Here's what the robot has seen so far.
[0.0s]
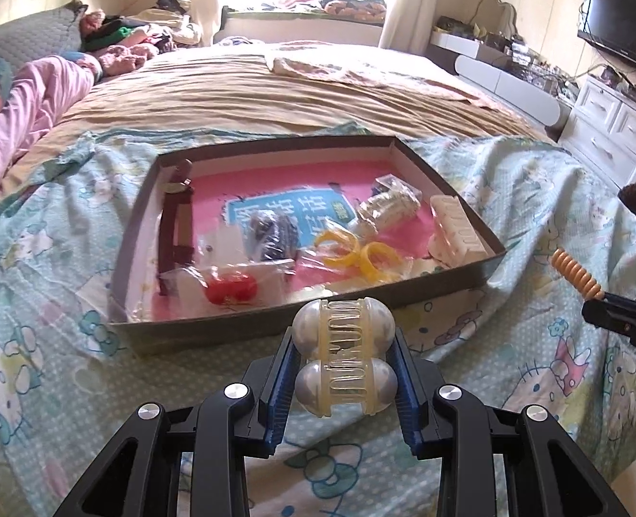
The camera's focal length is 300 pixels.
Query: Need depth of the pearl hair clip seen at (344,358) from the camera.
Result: Roughly 9.1 centimeters.
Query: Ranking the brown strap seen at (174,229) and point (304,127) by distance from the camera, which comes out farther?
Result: Point (304,127) is the more distant one.
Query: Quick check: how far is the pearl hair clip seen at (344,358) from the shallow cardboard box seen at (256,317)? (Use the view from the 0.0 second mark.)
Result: ~8.6 centimeters
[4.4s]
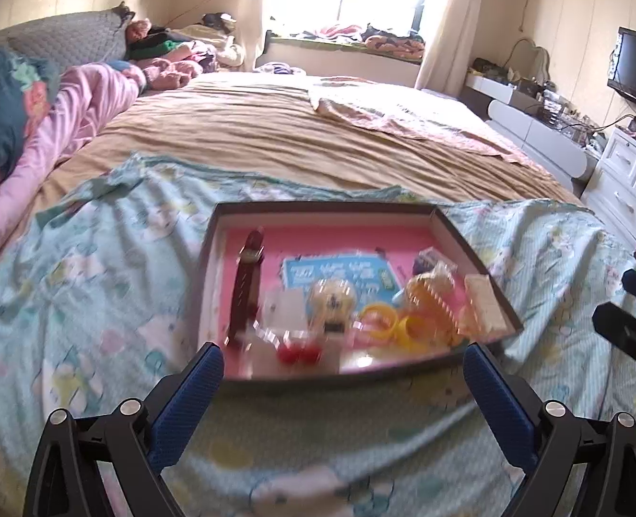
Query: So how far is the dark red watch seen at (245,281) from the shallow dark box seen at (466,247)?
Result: Roughly 26.7 centimeters in a straight line.
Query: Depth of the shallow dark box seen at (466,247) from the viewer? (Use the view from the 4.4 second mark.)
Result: Looks like 33.6 centimeters.
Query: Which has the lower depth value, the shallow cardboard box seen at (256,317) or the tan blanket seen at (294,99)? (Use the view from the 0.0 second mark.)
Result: The shallow cardboard box sits closer.
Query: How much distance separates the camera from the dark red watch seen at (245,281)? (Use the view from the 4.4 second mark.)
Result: The camera is 22.6 centimeters from the dark red watch seen at (245,281).
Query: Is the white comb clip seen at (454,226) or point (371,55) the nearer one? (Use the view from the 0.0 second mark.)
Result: That would be the white comb clip seen at (454,226).
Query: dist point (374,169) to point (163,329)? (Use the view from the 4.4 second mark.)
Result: Straight line: 46.6 centimeters.
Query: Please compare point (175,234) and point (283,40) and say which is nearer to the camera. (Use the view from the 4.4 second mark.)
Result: Point (175,234) is closest.
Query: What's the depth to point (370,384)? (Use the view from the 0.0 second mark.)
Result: Maybe 8.5 centimeters.
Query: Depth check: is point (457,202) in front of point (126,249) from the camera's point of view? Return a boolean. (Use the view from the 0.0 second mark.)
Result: False
